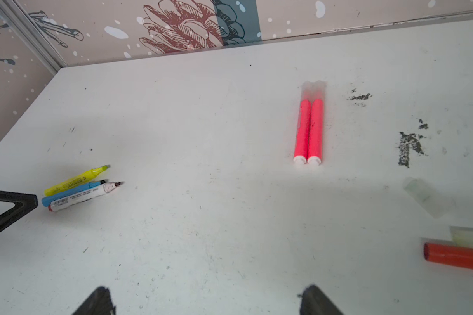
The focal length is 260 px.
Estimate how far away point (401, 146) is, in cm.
30.6
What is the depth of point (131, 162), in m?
0.44
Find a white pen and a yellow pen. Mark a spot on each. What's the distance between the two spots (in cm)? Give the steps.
White pen: at (85, 195), depth ≈ 41.8 cm
Yellow pen: at (93, 173), depth ≈ 44.8 cm
Gap in the image plane ≈ 3.1 cm
Depth gap = 44.8 − 41.8 = 3.0 cm
Straight-line distance = √(gap in the image plane² + depth gap²) = √(3.1² + 3.0²) = 4.3 cm
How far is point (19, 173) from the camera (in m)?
0.54
